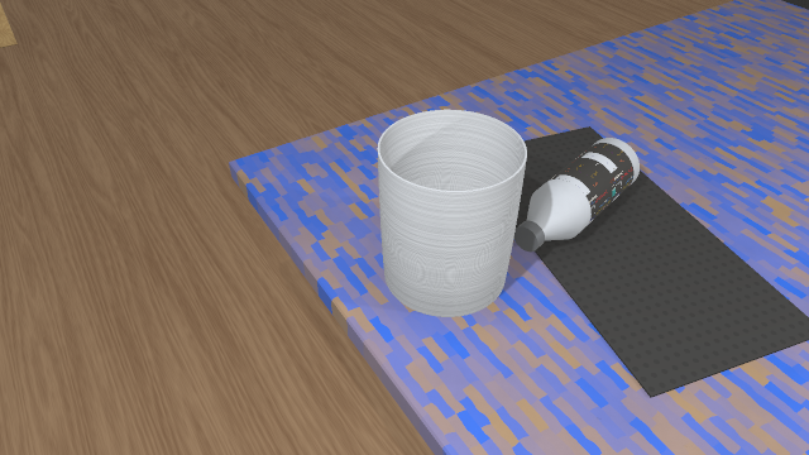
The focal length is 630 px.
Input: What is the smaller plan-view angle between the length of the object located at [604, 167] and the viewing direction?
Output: Approx. 42 degrees
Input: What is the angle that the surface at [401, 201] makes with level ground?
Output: Approx. 90 degrees
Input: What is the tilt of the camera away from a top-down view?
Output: Approx. 50 degrees
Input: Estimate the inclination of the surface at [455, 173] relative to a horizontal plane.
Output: Approx. 89 degrees
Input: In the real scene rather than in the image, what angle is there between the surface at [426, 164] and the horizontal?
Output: Approx. 89 degrees
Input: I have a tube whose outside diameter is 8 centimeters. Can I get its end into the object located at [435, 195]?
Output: Yes
